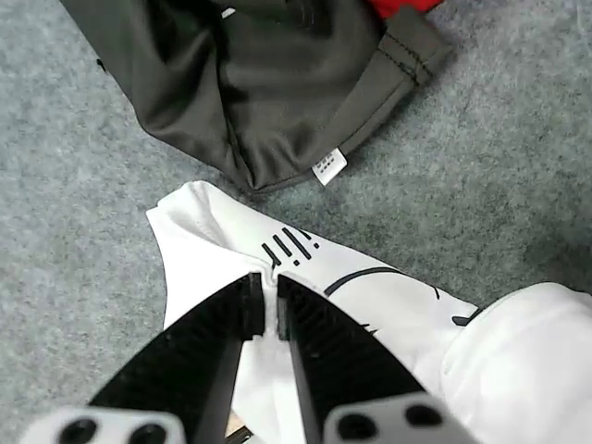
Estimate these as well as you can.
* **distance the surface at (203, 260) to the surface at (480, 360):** 12 centimetres
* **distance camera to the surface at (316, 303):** 12 centimetres
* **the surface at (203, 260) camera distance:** 17 centimetres
